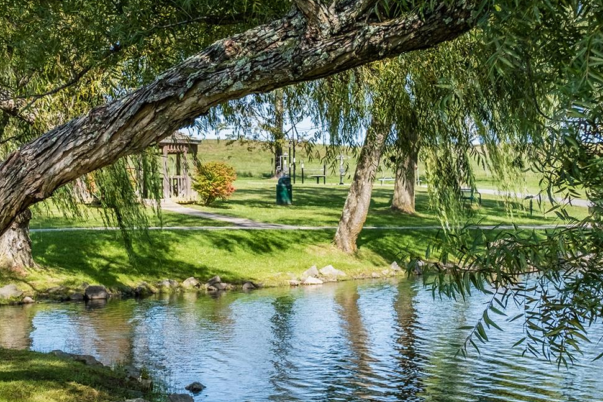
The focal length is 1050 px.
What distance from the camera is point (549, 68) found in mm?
8932

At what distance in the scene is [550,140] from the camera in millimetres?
7161

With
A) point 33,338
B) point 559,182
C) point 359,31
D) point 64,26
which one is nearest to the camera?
point 559,182

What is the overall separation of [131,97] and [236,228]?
25.4m

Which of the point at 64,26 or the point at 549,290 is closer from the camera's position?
the point at 549,290

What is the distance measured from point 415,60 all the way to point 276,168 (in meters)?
15.1

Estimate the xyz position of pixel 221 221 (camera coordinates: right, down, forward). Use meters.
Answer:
(-2.93, 0.76, 38.16)

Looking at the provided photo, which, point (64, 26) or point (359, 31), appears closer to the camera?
point (359, 31)

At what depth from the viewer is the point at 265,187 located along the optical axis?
57917mm

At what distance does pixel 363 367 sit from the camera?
17560 mm

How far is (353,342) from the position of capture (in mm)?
20231

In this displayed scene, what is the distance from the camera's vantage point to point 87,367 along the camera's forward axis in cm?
1501

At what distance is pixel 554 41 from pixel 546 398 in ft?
30.2

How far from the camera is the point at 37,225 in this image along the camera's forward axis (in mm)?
34043

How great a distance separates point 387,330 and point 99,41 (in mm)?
10825

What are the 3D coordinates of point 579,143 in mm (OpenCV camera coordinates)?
(1676, -338, 6531)

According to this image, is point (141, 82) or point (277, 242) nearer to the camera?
point (141, 82)

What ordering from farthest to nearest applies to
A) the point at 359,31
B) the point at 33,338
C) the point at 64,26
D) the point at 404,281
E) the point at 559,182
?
the point at 404,281 → the point at 33,338 → the point at 64,26 → the point at 359,31 → the point at 559,182

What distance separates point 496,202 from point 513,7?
128 feet

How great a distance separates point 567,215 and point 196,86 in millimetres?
4207

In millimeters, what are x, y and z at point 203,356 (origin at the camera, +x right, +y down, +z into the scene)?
(-1718, 2716, 18168)

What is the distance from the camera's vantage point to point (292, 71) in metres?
9.42

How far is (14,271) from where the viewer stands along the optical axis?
85.6 ft
